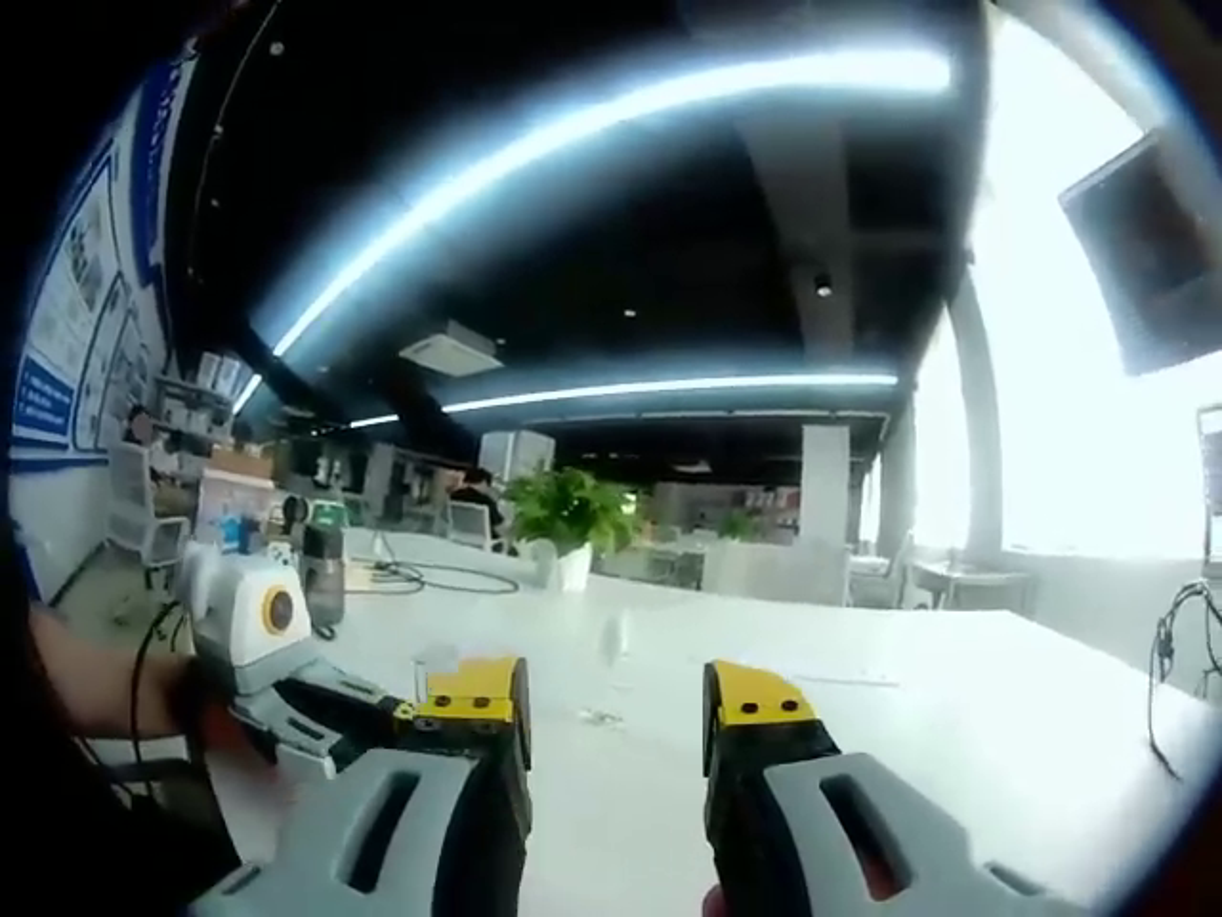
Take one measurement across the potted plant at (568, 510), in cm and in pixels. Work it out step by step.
True size ≈ 29.8 cm
Opposite edges: (556, 470), (588, 575)
Size in pixels = sqrt((588 - 556)^2 + (575 - 470)^2) = 110 px
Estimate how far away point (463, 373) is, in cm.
433.6
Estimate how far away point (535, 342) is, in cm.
378.4
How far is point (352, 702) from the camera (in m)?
0.162
